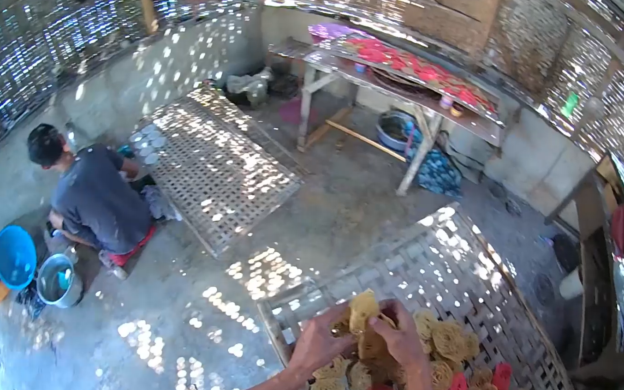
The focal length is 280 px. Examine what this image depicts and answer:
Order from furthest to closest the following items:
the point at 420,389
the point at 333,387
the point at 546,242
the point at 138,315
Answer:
the point at 546,242 → the point at 138,315 → the point at 333,387 → the point at 420,389

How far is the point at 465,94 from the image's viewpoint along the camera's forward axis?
47.05 inches

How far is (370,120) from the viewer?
6.814ft

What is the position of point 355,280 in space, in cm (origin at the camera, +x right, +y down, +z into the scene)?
(9.2, 17.7, 56.6)

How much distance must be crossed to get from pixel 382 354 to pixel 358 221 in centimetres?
121.5

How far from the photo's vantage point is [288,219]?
1.652m

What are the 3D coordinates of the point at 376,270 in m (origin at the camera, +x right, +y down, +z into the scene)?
(0.139, 0.161, 0.584)

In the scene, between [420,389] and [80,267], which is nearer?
[420,389]

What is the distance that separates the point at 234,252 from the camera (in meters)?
1.486

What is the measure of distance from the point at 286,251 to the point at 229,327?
1.704 ft

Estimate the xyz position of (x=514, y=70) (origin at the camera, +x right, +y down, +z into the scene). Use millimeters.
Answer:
(1362, -858, 1407)

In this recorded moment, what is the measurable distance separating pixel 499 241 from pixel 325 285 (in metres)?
1.735

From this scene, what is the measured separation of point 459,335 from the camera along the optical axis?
1.584 ft

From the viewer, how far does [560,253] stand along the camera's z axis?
1.435 metres

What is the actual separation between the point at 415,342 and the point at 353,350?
125mm

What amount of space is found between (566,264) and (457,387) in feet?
5.884

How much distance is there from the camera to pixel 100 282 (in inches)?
47.15

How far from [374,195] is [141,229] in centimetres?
136.1

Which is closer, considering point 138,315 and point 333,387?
point 333,387

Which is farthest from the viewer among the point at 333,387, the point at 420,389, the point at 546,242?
the point at 546,242

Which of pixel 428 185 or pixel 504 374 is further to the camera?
pixel 428 185

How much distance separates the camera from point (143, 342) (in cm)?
106.7

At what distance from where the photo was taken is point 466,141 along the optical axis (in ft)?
6.248
